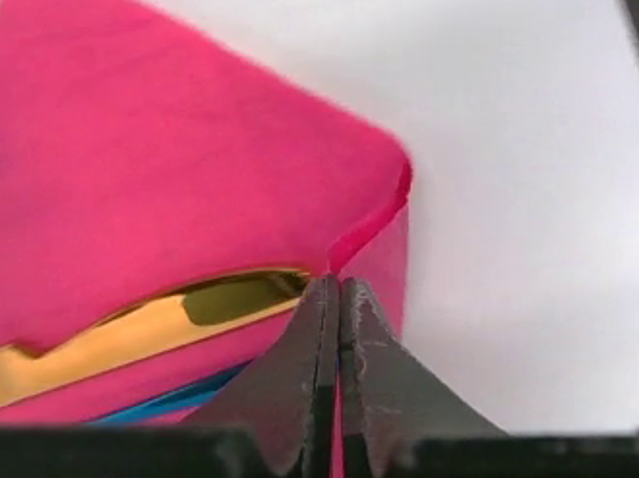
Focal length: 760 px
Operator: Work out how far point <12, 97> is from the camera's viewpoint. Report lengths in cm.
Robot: ~23 cm
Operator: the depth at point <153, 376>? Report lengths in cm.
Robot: ~23 cm
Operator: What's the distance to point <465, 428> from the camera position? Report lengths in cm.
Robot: ~8 cm
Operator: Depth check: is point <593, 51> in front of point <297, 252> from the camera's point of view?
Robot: yes
